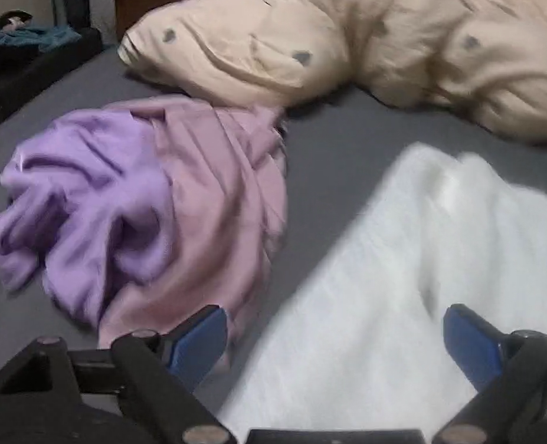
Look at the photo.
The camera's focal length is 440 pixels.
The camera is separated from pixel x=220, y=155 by 349 mm.
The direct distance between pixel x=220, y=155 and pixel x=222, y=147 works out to 13 mm.
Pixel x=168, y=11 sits 596 mm from the camera.
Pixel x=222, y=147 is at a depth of 358 mm.
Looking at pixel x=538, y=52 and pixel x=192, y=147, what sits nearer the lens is pixel x=192, y=147.
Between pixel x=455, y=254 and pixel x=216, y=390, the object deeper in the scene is pixel x=455, y=254.
